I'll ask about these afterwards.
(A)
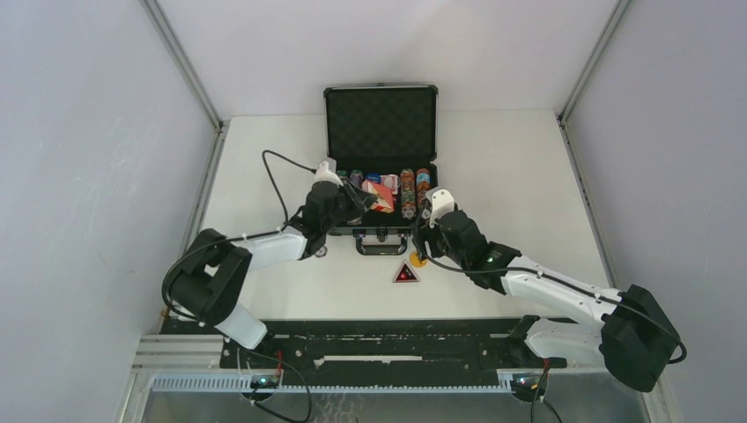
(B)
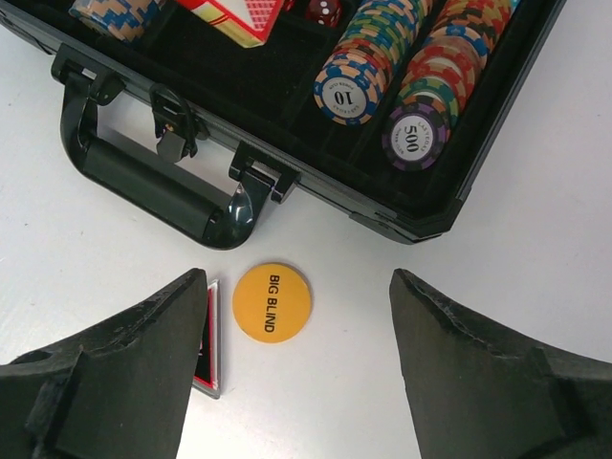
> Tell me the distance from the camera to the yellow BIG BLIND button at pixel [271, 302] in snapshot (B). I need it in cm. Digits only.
25
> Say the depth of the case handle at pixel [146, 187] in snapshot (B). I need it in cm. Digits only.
25
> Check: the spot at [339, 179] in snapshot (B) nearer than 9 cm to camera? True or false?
False
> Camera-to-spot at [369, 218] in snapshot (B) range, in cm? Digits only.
23
